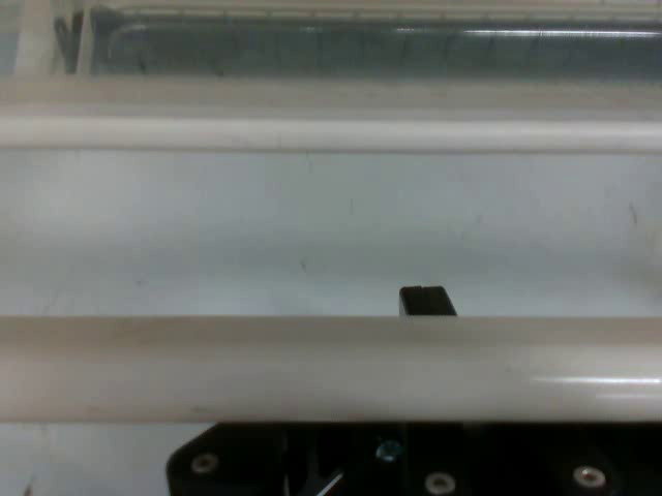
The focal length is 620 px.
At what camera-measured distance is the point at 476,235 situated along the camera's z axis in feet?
0.87

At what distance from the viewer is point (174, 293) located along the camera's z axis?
26.1cm

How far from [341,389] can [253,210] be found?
0.17m

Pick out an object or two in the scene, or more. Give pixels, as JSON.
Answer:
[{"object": "handle bar", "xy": [332, 368]}]

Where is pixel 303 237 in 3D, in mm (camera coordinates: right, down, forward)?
(-12, -4, 265)

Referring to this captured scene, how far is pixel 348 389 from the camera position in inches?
4.22

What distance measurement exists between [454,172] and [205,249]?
0.366ft

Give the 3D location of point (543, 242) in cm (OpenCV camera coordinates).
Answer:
(9.0, -0.2, 26.7)

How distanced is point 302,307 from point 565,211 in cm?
11.9

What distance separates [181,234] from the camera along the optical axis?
10.43 inches

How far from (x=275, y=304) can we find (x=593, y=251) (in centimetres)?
13.6

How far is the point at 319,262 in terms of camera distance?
26.4 cm

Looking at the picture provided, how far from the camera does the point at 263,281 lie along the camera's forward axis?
26.2cm

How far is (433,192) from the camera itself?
0.882 ft

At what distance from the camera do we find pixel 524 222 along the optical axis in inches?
10.54
